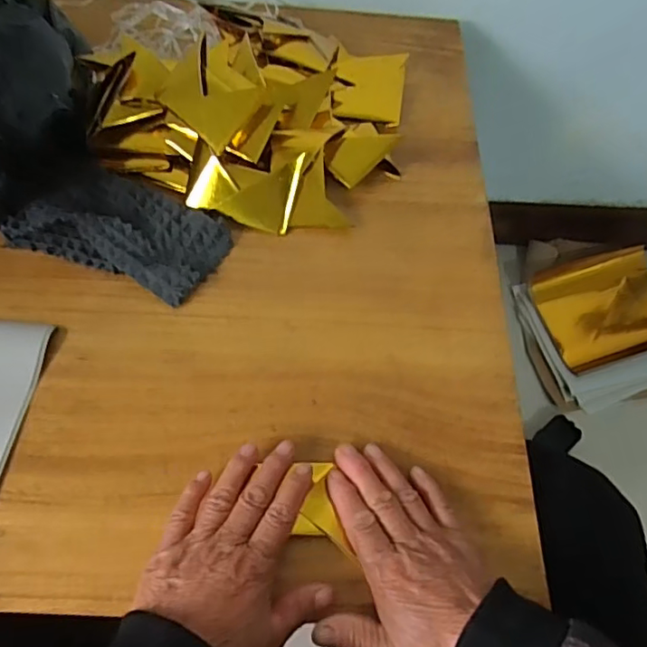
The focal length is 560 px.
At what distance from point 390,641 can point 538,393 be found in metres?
0.696

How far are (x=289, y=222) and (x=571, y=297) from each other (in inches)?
29.85

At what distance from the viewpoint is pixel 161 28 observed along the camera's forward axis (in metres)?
0.615

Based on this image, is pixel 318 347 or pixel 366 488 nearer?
pixel 366 488

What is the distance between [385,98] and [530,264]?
0.576m

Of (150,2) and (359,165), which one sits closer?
(359,165)

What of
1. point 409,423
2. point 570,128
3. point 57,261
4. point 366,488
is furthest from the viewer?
point 570,128

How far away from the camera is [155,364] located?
43.0 centimetres

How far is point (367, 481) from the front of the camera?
0.377 metres

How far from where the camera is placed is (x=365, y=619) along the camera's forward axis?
33.6 cm

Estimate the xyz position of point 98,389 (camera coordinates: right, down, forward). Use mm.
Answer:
(-169, 50, 419)

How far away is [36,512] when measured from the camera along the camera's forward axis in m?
0.371

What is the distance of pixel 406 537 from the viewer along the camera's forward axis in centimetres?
35.3

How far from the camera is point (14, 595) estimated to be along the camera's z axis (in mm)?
347

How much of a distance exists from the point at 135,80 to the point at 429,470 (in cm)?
42.5

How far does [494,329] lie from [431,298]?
58 mm

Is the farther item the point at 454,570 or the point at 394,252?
the point at 394,252

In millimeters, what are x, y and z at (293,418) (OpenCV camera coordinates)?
(-22, 71, 416)

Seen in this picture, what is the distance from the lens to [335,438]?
0.409 metres

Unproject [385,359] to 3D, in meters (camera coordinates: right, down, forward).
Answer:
(0.049, 0.029, 0.447)

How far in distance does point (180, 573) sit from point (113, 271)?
0.255 m

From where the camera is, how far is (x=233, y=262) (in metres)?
0.482

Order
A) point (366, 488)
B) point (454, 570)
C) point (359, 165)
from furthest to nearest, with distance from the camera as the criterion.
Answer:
point (359, 165)
point (366, 488)
point (454, 570)
